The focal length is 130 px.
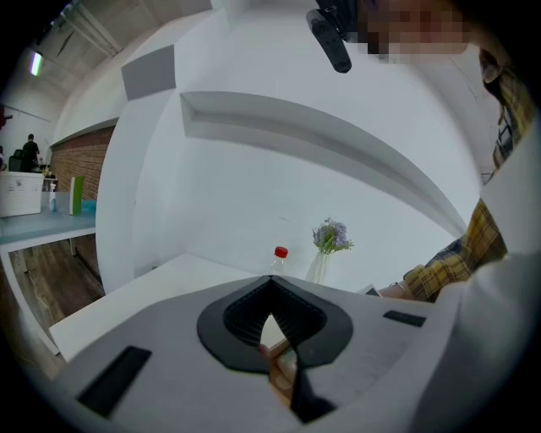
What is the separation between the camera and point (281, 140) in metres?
0.543

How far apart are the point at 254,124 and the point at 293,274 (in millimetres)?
747

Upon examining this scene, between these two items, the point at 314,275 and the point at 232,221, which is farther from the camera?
the point at 232,221

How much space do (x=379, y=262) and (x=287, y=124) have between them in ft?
2.989

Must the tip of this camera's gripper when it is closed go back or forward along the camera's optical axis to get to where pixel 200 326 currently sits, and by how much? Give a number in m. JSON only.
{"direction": "back", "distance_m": 0.069}

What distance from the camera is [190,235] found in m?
0.560

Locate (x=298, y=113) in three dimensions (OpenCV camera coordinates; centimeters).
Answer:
(11.8, -41.3, 43.5)

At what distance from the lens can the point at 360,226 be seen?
1.880 ft

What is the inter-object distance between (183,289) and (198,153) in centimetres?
58.3

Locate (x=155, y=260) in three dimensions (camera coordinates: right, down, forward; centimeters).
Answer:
(-57.1, 23.2, 49.2)

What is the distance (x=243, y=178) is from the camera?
55.1 centimetres

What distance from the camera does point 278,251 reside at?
30.0 centimetres

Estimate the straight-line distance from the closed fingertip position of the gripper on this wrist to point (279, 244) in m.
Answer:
0.469

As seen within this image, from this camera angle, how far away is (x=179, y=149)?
0.514 m

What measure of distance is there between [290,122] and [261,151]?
19.5 cm

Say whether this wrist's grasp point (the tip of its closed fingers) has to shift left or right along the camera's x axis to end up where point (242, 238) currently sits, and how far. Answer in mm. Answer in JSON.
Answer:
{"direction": "left", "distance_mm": 134}

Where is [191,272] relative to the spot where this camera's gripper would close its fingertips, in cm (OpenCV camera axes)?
(-31.2, 17.2, 31.4)

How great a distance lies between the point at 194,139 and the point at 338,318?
76.9 cm

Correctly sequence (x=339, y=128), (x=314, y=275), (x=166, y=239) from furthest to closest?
(x=166, y=239), (x=339, y=128), (x=314, y=275)

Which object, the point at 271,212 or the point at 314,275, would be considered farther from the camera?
the point at 271,212

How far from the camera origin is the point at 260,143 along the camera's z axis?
0.542 metres

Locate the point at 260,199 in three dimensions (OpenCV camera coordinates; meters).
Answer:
(-0.041, -0.069, 0.557)

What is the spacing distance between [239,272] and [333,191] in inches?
22.66

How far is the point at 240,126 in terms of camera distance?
21.03 inches

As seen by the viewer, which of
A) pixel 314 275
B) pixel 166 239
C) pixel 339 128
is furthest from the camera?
pixel 166 239

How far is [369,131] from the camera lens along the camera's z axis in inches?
15.28
